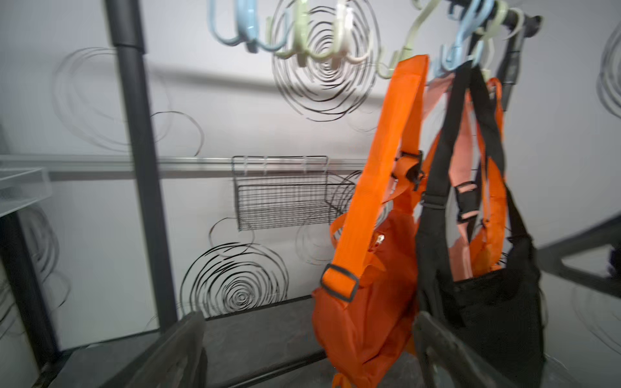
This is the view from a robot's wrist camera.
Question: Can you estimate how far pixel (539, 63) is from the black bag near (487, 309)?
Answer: about 67.9 centimetres

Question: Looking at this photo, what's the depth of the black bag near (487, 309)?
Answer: about 33.2 centimetres

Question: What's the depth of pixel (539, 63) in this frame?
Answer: about 59.9 centimetres

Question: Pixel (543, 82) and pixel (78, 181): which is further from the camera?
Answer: pixel (543, 82)

